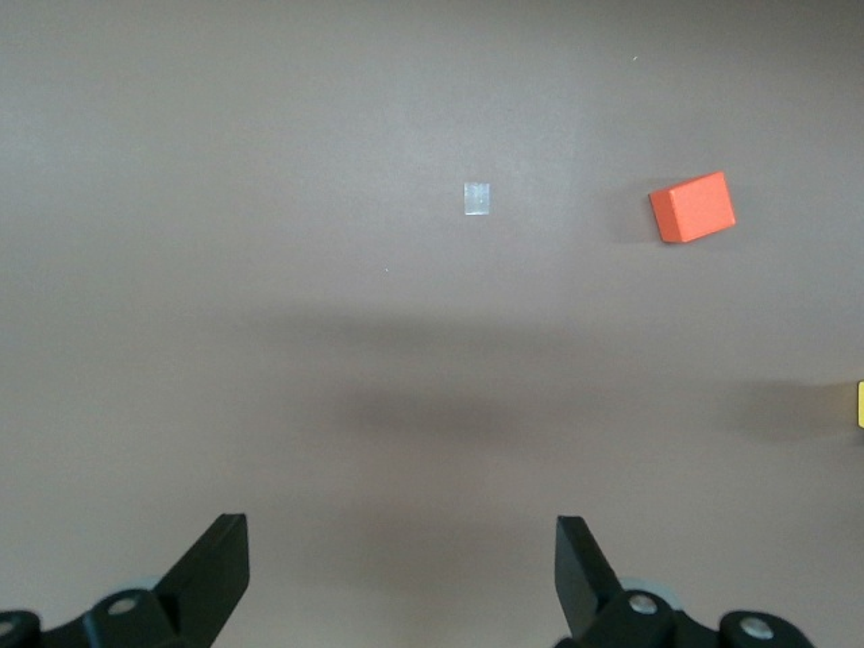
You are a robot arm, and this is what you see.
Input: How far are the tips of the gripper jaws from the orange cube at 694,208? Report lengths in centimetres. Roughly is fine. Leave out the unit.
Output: 42
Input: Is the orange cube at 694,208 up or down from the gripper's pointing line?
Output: up
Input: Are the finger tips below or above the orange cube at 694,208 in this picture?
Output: below
